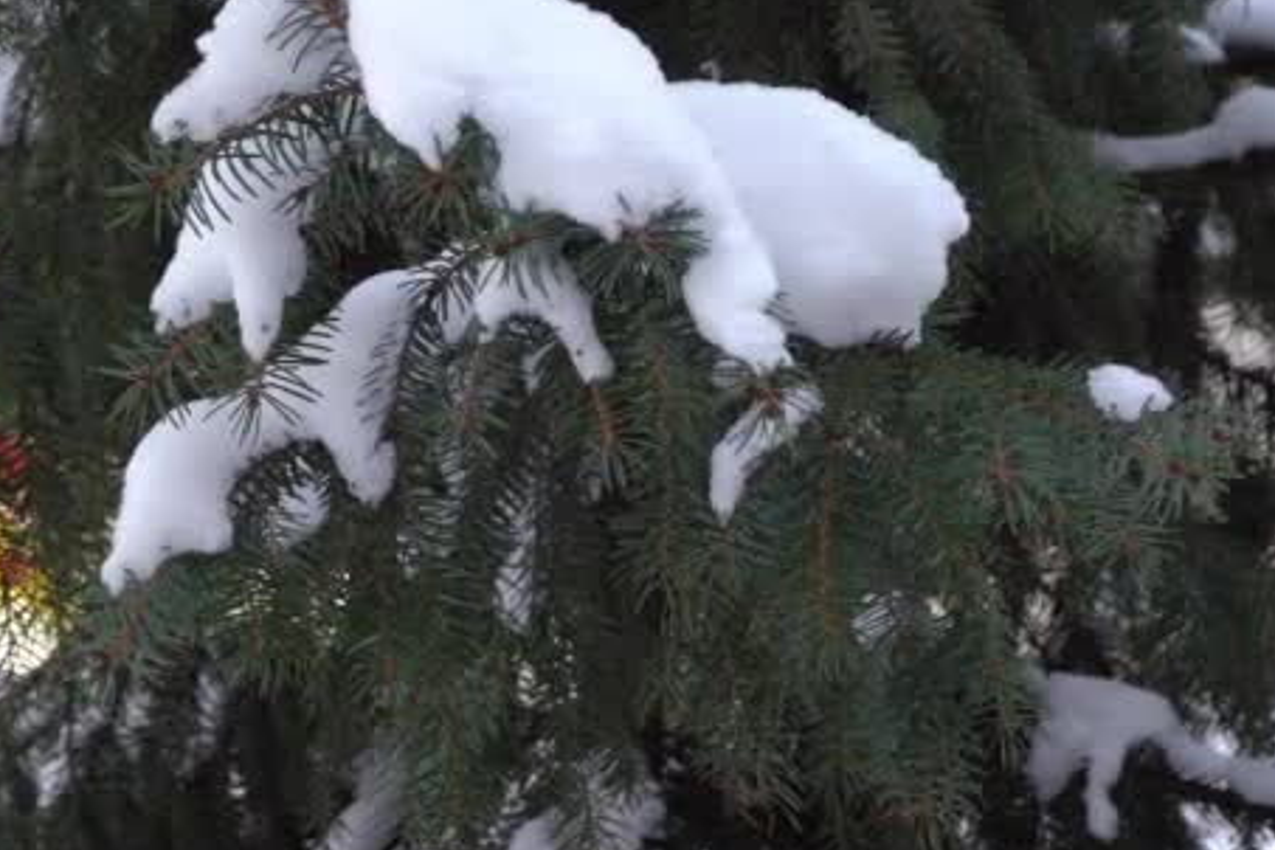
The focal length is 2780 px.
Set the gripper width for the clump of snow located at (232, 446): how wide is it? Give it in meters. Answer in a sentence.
The true width of the clump of snow located at (232, 446) is 0.078 m.

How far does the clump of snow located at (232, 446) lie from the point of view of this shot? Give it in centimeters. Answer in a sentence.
The clump of snow located at (232, 446) sits 129.0 cm from the camera.

